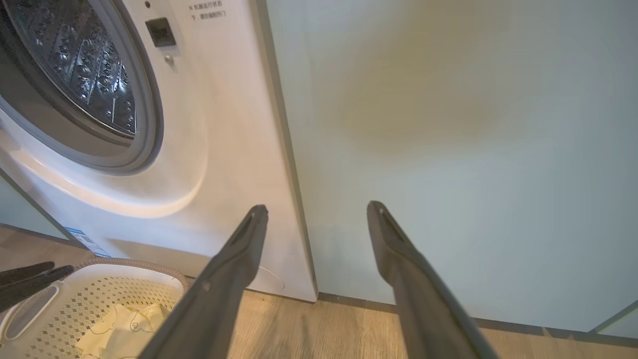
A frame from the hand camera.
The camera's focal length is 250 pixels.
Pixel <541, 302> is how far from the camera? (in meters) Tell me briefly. Measured from the camera, pixel <541, 302> is 0.314 meters away.
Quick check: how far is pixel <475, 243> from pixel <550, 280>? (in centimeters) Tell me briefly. The real-world distance between pixel <475, 243> and pixel <550, 280> is approximately 12.1 centimeters.
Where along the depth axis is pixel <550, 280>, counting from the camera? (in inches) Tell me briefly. The estimated depth of pixel <550, 280> from the camera is 11.0 inches.
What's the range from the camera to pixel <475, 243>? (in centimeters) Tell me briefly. In this image, the depth of pixel <475, 243> is roughly 26.5 centimeters.
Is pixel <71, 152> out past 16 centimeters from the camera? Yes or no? yes
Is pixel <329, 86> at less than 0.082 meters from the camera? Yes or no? no
